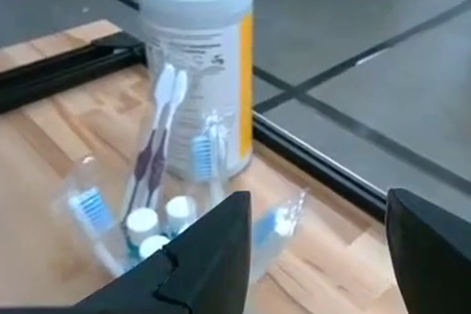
distance from fingertips to the station @ (322,236)? 35.0 centimeters
